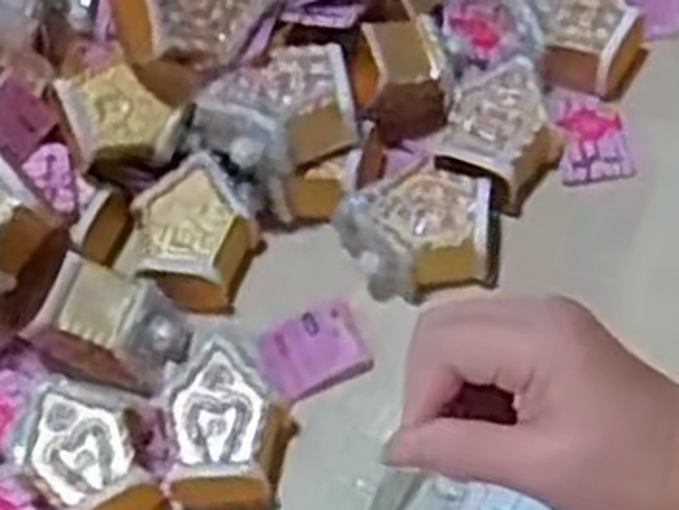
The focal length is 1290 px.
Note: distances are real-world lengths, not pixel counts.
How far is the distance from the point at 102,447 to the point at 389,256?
181 millimetres

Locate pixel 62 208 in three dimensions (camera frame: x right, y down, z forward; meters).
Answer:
(-0.156, -0.026, 0.738)

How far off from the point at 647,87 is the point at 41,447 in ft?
1.351

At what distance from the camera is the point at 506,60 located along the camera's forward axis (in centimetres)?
77.1

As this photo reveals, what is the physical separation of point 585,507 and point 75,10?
0.451 metres

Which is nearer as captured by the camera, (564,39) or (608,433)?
(608,433)

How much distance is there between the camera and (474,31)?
0.807 meters

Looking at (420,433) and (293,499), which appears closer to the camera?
(420,433)

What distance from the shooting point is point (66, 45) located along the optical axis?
2.487 ft

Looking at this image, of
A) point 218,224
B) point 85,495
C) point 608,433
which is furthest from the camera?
point 218,224

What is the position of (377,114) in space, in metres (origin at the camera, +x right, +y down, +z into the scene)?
(0.023, -0.083, 0.760)

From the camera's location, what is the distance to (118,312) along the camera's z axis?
69.8 cm

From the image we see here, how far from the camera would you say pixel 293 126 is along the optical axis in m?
0.700

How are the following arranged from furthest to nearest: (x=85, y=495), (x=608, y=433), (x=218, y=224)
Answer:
(x=218, y=224), (x=85, y=495), (x=608, y=433)

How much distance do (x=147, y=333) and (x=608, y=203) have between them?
0.274 m

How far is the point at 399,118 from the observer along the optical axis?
2.511 ft

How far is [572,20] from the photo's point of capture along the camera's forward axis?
762 millimetres

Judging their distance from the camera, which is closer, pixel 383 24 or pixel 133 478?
pixel 133 478

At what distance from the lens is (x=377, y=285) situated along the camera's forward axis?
2.411 ft

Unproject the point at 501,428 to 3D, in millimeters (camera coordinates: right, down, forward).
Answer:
(55, 59, 440)

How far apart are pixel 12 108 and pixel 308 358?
213 millimetres

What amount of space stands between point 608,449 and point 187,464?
0.283m

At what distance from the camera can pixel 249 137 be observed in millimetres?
704
